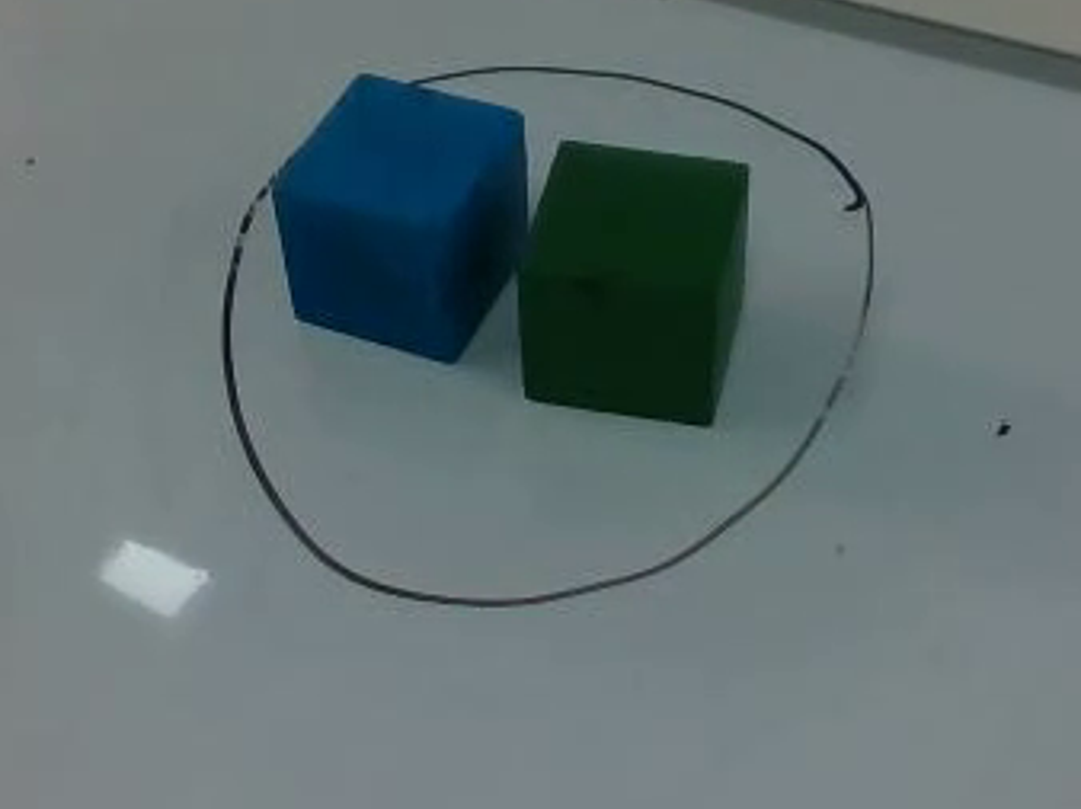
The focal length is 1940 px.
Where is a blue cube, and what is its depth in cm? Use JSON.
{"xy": [398, 219], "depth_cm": 48.7}
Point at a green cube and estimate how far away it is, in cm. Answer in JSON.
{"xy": [634, 279], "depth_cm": 46.8}
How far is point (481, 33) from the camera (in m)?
0.619
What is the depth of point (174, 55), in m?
0.620
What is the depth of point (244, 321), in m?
0.538
